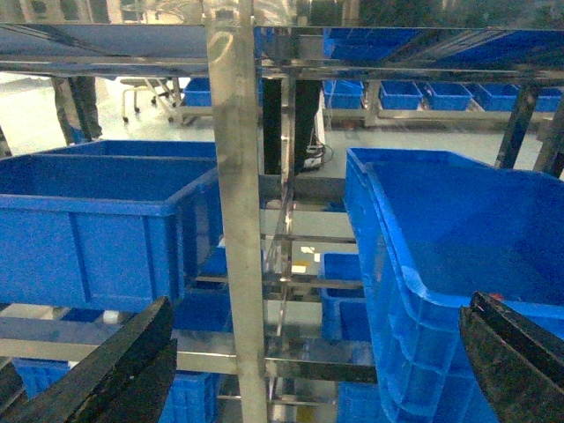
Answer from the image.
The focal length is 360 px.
gripper has to go right for the blue box at pixel 397,256? Answer: yep
How far ahead of the fingertips, along the approach axis, is the blue box at pixel 397,256? I need it in mm. Answer: 207
